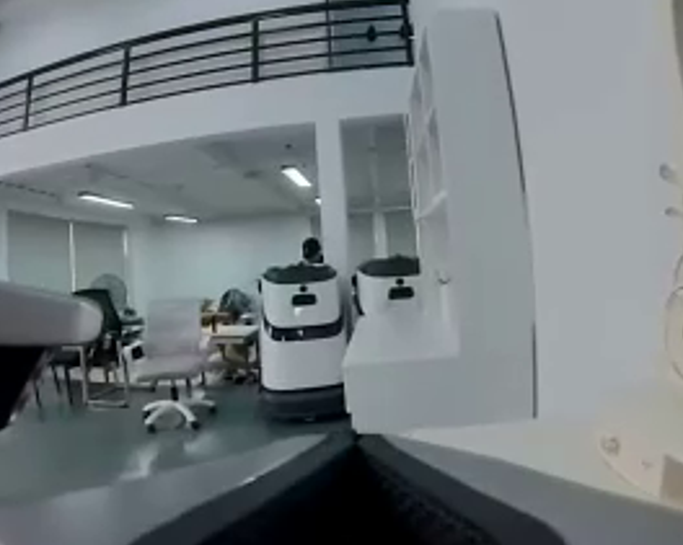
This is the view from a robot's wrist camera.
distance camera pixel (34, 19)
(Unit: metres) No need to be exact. 3.48m
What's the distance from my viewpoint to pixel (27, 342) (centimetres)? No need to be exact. 17cm
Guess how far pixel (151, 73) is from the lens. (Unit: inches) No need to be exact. 132in
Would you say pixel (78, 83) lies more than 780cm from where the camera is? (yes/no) No
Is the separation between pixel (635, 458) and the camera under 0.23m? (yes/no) No
